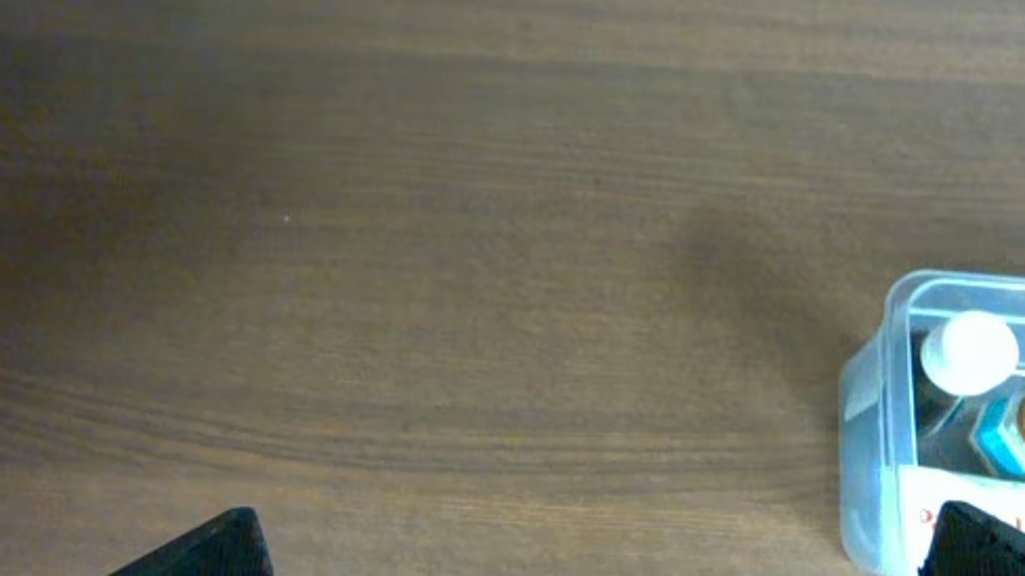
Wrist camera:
Considering only width, is the white cap located at (969,352) too wide to pass between fingers opened to 2in? Return JSON.
=> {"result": false}
hey, quick one: which side does the white cap located at (969,352) need to scoot toward to be centred horizontally in the picture? Return JSON.
=> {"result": "left"}
